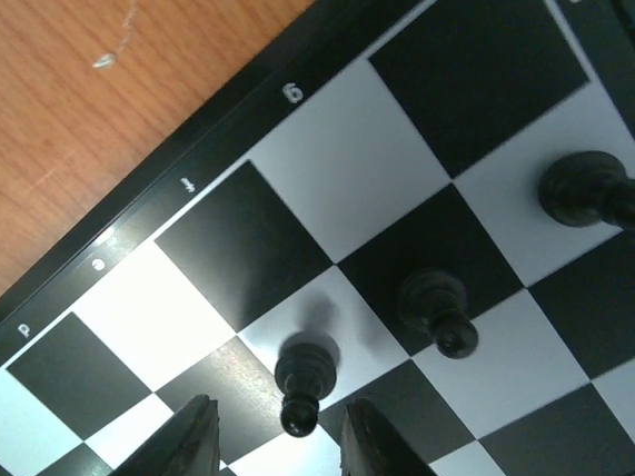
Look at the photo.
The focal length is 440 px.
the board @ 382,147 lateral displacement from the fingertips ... 20 millimetres to the right
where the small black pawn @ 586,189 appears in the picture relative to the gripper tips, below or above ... above
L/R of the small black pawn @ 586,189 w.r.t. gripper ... right
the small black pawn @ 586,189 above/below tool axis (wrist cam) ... 49 millimetres up
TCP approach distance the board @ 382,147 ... 24 millimetres
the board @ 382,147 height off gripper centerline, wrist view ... 54 millimetres up
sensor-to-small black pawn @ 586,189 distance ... 82 millimetres
